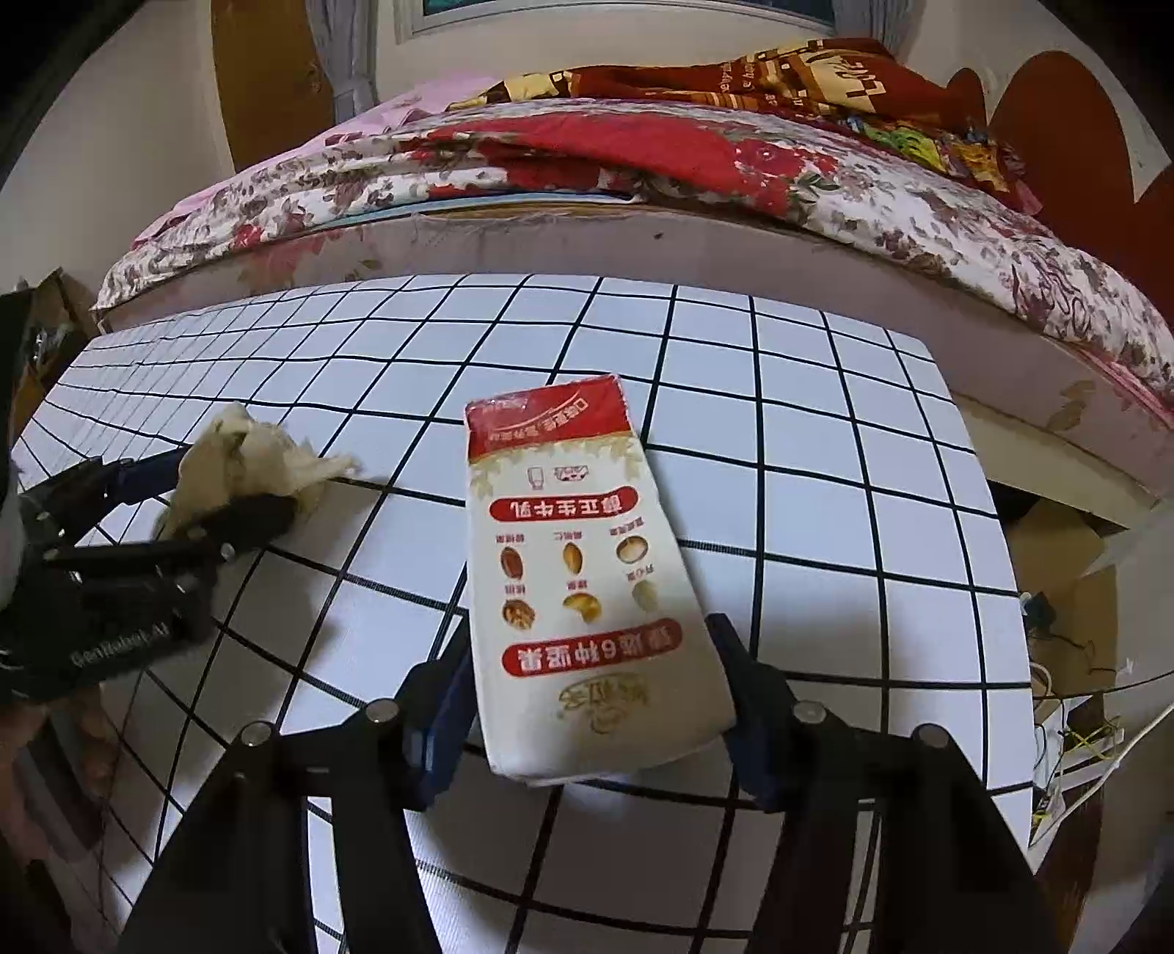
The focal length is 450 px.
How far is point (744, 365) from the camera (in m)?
0.196
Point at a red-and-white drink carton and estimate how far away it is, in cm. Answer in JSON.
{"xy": [580, 544], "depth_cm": 10.7}
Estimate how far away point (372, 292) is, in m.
0.265
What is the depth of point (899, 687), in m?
0.107
